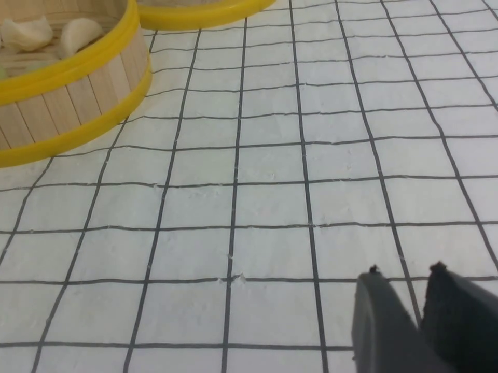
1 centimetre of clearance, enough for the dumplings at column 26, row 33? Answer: no
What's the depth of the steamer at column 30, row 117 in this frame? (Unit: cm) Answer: 35.3 centimetres
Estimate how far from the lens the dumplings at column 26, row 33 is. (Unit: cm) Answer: 44.0 centimetres
